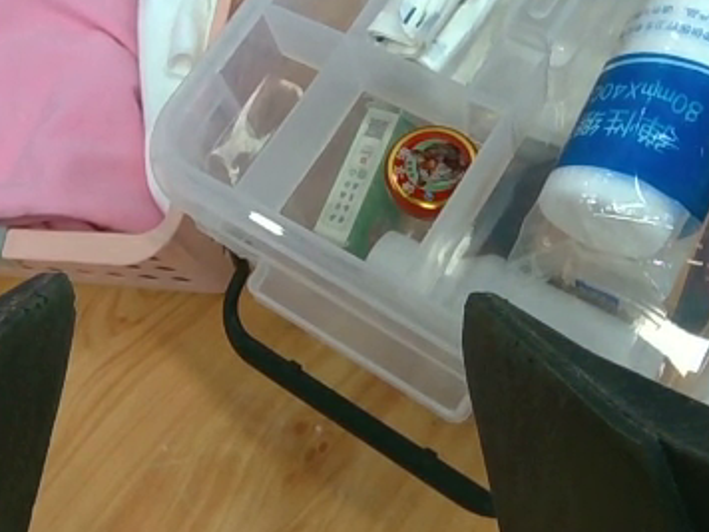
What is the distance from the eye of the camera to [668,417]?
91mm

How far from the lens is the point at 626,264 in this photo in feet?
0.591

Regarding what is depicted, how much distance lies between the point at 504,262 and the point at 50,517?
22.3 centimetres

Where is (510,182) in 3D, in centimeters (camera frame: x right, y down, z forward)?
(3.9, -2.1, 19.9)

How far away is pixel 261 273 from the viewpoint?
0.206m

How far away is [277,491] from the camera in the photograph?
0.301m

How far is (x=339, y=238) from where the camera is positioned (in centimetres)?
20.3

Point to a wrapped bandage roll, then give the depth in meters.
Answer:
(686, 88), 0.181 meters

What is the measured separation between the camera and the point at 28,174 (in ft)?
0.865

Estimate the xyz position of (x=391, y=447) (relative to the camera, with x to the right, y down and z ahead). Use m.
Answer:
(0.013, 0.067, 0.298)

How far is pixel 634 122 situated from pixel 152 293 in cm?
22.1

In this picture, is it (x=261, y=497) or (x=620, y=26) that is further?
(x=261, y=497)

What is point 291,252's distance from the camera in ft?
0.644

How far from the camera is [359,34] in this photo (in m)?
0.209

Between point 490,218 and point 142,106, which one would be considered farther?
point 142,106

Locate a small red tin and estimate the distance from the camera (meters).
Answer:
[429,164], 0.211 meters

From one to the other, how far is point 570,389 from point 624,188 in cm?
9.0

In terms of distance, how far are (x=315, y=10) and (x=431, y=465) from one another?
16.7cm

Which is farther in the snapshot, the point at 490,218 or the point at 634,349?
the point at 490,218
